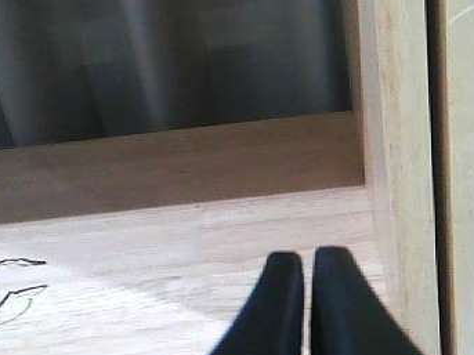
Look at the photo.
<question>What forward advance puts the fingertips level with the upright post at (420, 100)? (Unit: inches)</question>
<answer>5.4</answer>
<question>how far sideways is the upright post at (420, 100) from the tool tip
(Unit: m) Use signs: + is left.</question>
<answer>-0.045</answer>
